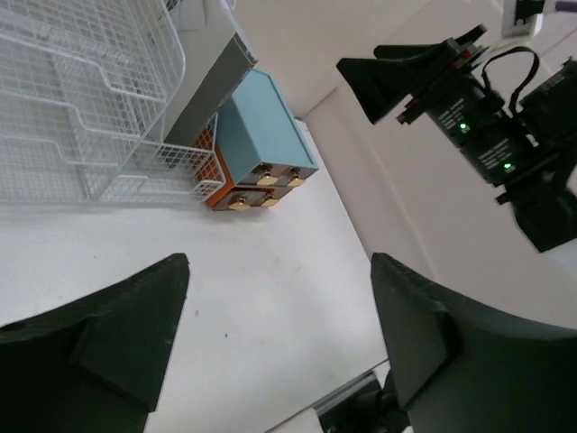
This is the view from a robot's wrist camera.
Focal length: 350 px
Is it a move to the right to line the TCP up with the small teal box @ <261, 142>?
Nope.
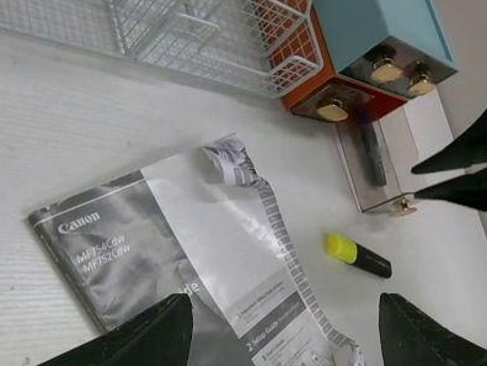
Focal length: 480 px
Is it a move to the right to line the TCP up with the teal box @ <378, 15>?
Yep.
